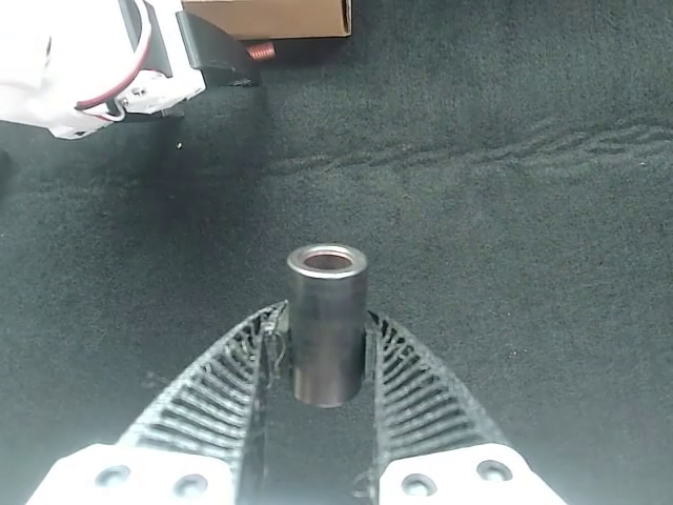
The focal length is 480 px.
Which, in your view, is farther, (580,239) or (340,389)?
(580,239)

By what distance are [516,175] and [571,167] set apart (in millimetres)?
29

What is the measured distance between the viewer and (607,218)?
253 mm

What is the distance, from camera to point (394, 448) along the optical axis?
8.3 cm

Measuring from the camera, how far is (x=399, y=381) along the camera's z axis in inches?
3.91

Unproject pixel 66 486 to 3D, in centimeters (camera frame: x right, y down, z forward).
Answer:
(-4.0, 3.6, 7.1)

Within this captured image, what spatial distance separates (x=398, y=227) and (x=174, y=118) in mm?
147

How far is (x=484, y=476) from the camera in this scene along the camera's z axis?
0.076m

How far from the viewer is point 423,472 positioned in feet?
0.246

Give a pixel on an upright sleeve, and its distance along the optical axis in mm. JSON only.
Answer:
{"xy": [327, 285], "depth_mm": 106}

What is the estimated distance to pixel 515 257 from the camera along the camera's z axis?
0.255 metres

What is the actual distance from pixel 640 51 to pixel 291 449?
28.8cm

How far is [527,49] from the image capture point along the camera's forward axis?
269 millimetres

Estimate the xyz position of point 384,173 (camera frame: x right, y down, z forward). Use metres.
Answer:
(0.028, -0.041, 0.268)

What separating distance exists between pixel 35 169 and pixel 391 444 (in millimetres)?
292

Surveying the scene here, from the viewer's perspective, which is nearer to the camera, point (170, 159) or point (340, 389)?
point (340, 389)

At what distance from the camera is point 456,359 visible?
25.2cm
